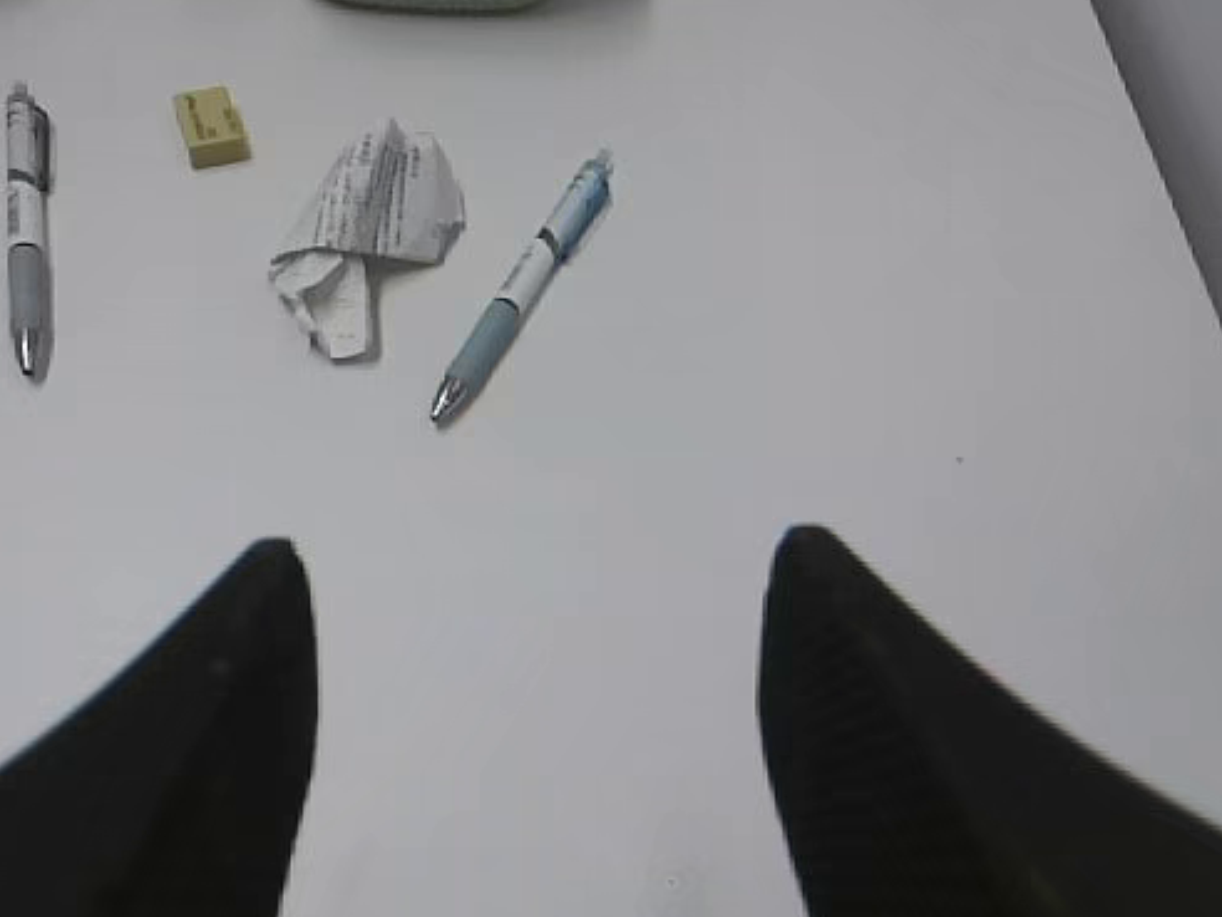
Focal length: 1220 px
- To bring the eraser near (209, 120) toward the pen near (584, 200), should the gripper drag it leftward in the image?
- no
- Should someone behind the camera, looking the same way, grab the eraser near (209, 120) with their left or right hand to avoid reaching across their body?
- left
